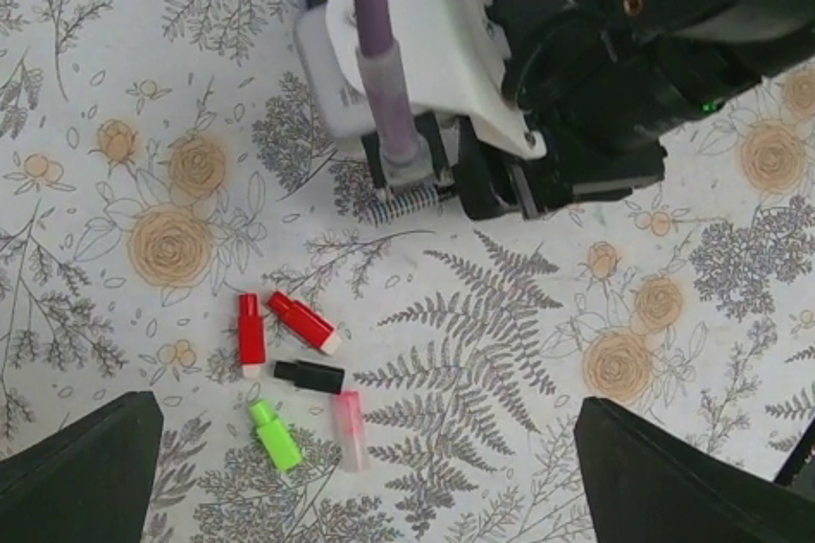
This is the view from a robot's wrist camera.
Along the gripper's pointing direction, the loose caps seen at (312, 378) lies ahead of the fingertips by 12.5 centimeters.
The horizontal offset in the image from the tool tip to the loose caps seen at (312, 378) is 3.1 centimeters to the left.
